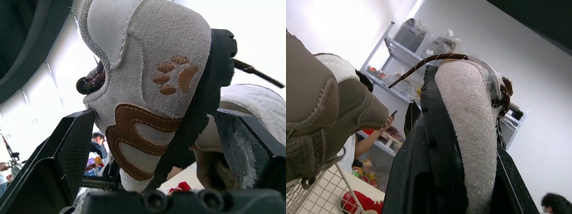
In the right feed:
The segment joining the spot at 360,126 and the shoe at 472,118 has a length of 7.0 inches.
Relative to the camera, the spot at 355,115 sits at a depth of 8.0 inches.
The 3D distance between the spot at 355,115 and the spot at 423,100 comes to 6.2 inches.
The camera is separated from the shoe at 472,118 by 2.3 inches.
